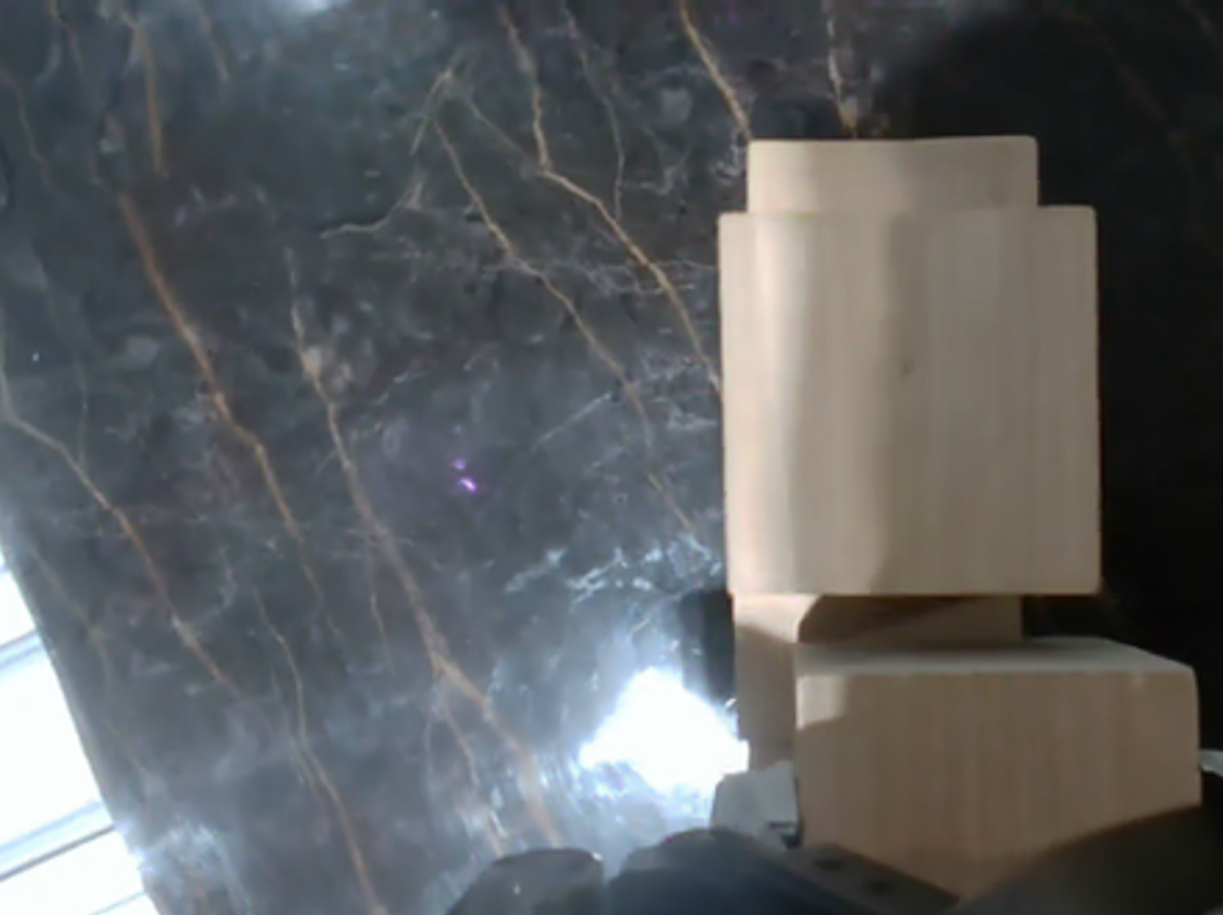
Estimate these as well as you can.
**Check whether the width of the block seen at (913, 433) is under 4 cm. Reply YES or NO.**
NO

